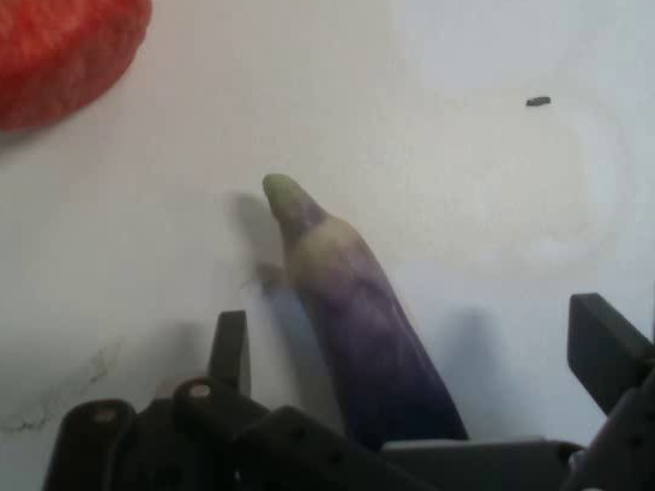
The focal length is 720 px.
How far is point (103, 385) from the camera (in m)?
0.219
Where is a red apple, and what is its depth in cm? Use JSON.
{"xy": [19, 11], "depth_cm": 16.6}
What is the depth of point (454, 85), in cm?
23.7
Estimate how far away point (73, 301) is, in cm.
22.1
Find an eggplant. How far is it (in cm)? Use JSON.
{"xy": [392, 395], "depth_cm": 19.1}
